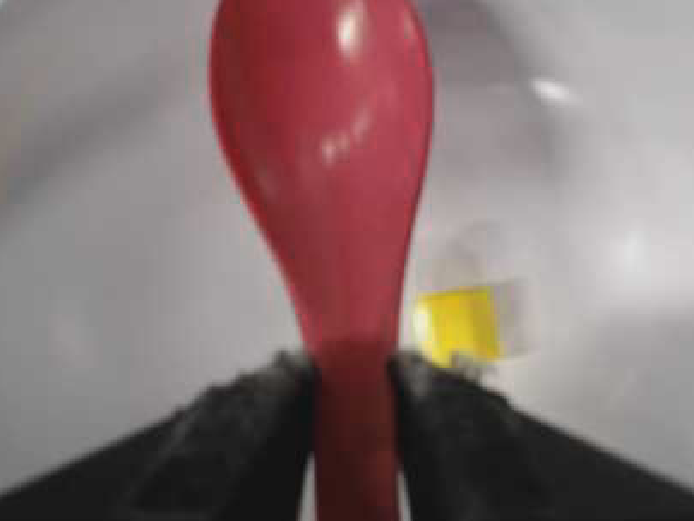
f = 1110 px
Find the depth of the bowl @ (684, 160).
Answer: 20.5 cm
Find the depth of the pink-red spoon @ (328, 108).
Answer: 17.0 cm
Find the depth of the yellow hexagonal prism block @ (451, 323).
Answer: 23.0 cm
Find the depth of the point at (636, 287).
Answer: 22.0 cm
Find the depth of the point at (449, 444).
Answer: 10.7 cm
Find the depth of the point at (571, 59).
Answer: 21.4 cm
